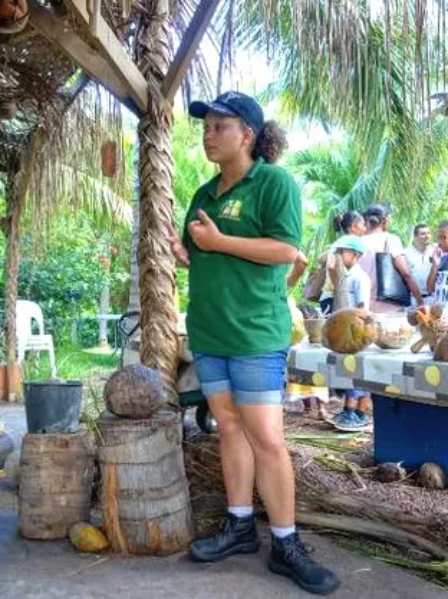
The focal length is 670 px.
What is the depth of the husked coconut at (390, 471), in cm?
368.8
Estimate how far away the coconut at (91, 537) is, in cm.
277.3
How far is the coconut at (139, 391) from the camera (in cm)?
282.6
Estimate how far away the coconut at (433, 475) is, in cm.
360.2
